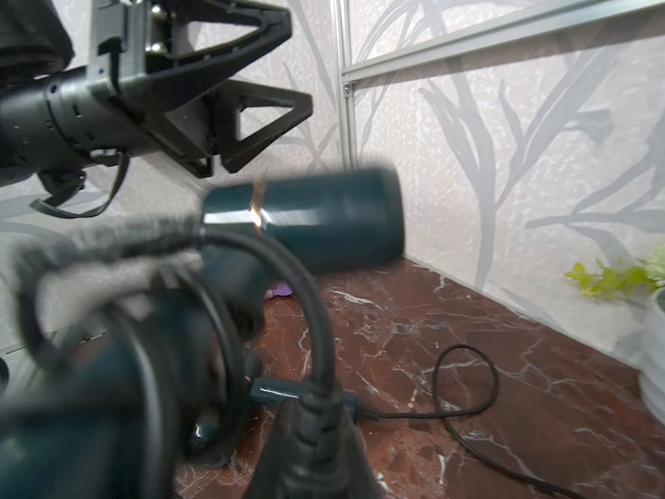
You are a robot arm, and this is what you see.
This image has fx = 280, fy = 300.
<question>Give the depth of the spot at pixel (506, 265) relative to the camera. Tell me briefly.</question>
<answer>52.6 centimetres, roughly.</answer>
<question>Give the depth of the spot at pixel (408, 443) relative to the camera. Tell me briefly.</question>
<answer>32.0 centimetres, roughly.</answer>
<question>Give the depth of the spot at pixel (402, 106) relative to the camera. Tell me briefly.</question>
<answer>61.0 centimetres, roughly.</answer>
